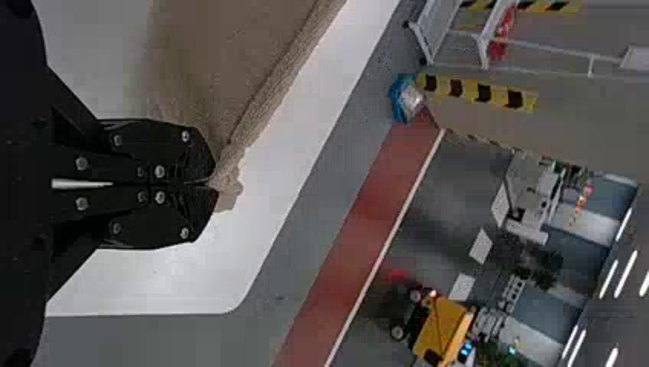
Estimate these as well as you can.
Question: Estimate the distance between the camera and pixel (519,237).
Answer: Roughly 10.56 m.

Question: What's the depth to pixel (478,291)?
Answer: Close to 8.49 m.

Question: How far is pixel (513,196) from where the picture was taken?
Answer: I'd say 7.26 m.

Question: Let me know the depth of pixel (475,228).
Answer: About 5.73 m from the camera.

Question: What's the camera depth reading for pixel (294,172)?
Answer: Approximately 0.59 m.

